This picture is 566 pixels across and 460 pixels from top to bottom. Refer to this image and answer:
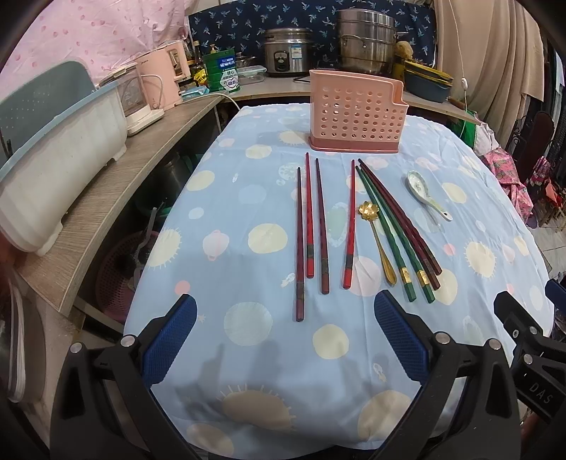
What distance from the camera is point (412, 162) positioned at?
1.146 ft

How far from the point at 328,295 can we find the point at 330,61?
1328 millimetres

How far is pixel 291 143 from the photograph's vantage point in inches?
15.70

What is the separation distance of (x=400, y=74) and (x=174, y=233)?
116.3cm

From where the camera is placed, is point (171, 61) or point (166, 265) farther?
point (171, 61)

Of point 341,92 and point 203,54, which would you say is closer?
point 341,92

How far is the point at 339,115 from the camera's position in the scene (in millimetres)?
328

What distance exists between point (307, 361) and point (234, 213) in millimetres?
205

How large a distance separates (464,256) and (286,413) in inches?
11.10

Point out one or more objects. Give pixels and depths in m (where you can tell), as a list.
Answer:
- gold flower spoon (378,241): 0.247 m
- white tub (53,166)
- pink kettle (162,73): 0.498 m
- pink perforated utensil holder (357,111): 0.318 m
- white ceramic spoon (426,197): 0.282 m

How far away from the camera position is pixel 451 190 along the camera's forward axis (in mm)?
296

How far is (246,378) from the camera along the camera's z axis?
0.518 feet

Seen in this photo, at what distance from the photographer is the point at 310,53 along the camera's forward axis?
783mm

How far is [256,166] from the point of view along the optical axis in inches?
13.94

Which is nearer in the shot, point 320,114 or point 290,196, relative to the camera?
point 290,196

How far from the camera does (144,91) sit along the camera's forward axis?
506mm

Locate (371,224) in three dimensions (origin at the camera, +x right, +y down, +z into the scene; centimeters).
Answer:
(11.3, -0.6, 26.4)

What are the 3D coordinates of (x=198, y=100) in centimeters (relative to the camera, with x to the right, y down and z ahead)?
(-29.0, -43.7, 60.4)
